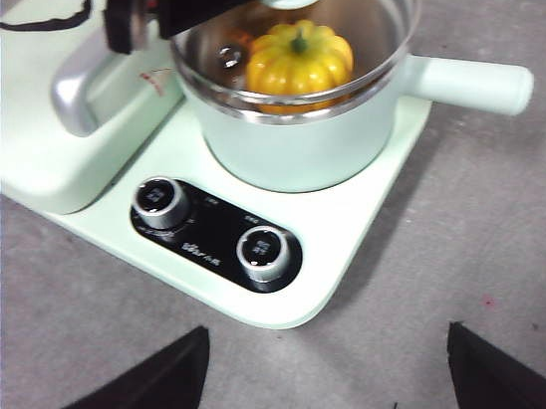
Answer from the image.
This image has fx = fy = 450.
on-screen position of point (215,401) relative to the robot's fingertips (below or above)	Below.
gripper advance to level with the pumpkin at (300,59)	24cm.
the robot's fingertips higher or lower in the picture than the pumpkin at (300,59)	Lower.
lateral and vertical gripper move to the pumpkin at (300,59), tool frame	Left 2cm; up 7cm.
